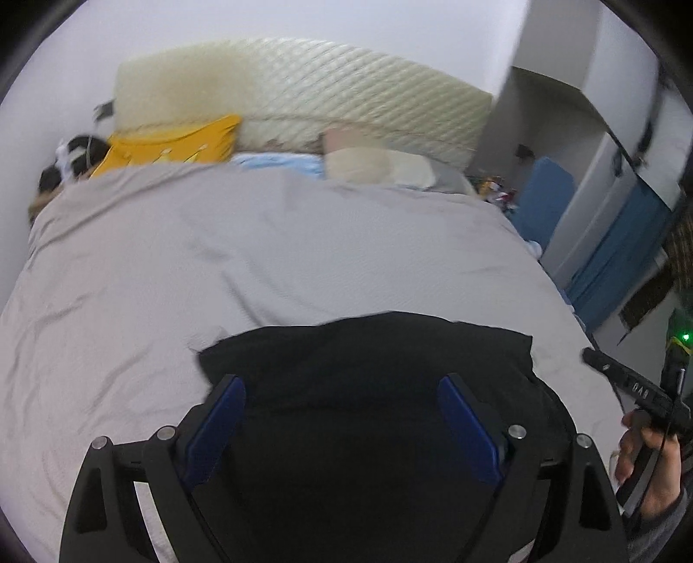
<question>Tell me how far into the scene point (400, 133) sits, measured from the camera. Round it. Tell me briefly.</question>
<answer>Maybe 39 in.</answer>
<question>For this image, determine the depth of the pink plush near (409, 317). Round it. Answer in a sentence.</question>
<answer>This image doesn't seem to have a pink plush in it.</answer>
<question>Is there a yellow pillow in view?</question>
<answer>Yes.</answer>
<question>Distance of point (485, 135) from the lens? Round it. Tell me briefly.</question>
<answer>41 in, roughly.</answer>
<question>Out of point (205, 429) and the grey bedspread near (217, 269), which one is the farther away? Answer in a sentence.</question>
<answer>The grey bedspread near (217, 269) is further.</answer>
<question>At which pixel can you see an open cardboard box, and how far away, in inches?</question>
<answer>I don't see any open cardboard box in this image.</answer>
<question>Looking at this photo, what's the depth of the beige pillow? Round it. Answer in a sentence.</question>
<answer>The beige pillow sits about 33 in away.</answer>
